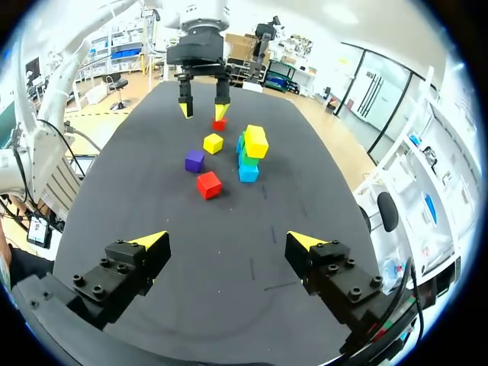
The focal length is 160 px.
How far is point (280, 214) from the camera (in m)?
0.28
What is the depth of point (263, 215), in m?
0.28
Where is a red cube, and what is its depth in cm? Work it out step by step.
Location: (209, 184)
Opposite edges: (203, 174), (214, 196)
Span in the image = sqrt((214 - 203)^2 + (196 - 174)^2) = 25 px
True span: about 4.3 cm
Depth = focal length * true span / span in the image = 160 * 4.3 / 25 = 27.5 cm
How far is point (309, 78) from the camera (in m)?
3.69
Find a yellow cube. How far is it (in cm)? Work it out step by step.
Location: (212, 142)
Opposite edges: (203, 143), (223, 143)
Span in the image = 223 - 203 = 20 px
True span: about 4.2 cm
Depth = focal length * true span / span in the image = 160 * 4.2 / 20 = 33.6 cm
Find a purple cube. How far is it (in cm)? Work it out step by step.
Location: (194, 162)
Opposite edges: (194, 150), (194, 172)
Span in the image = 172 - 150 = 22 px
True span: about 4.3 cm
Depth = focal length * true span / span in the image = 160 * 4.3 / 22 = 31.3 cm
